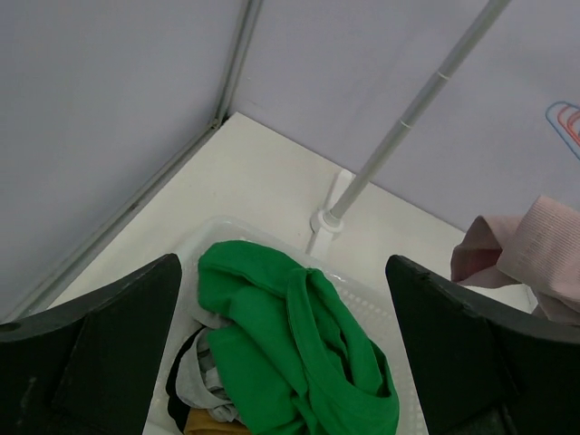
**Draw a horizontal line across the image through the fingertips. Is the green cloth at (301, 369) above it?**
Nope.

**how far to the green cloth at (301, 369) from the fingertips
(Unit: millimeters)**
216 mm.

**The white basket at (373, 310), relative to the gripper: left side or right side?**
Right.

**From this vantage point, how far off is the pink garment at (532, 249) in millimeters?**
282 mm.

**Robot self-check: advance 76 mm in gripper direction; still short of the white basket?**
Yep.

